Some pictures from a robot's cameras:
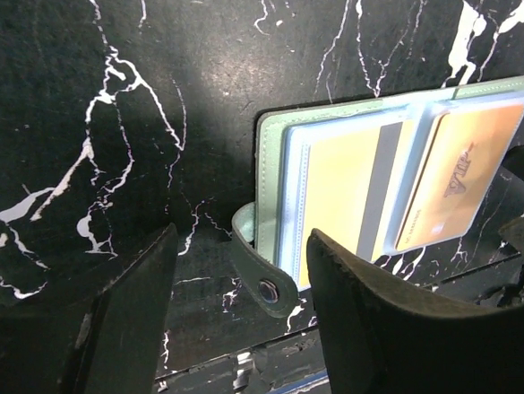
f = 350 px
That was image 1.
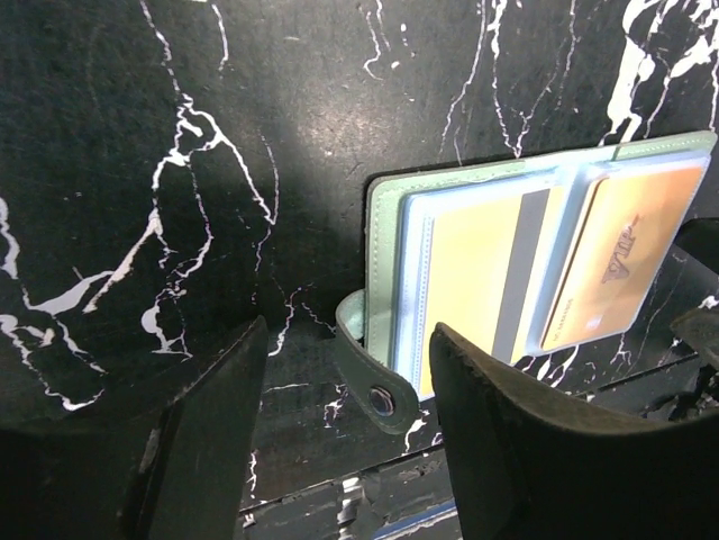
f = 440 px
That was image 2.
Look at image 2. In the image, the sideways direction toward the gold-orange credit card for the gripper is right.
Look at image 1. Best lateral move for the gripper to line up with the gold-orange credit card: right.
